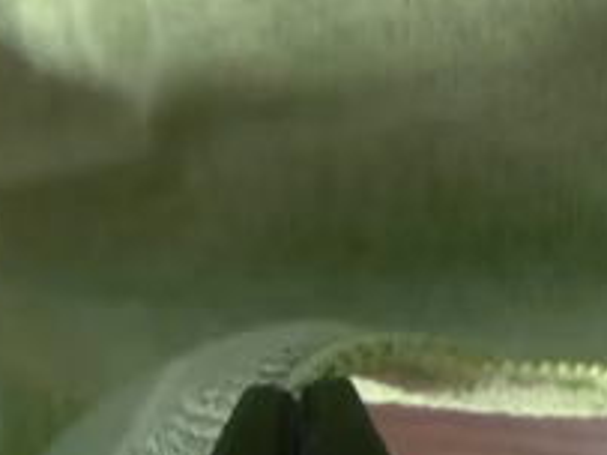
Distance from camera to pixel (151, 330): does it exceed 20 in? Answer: no
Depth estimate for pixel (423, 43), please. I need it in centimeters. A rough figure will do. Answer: 19 cm
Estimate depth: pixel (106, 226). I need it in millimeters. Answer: 292 mm
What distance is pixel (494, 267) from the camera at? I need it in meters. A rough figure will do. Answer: 0.19 m
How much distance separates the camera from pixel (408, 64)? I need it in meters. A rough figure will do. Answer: 0.19 m
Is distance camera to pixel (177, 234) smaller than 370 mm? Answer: yes
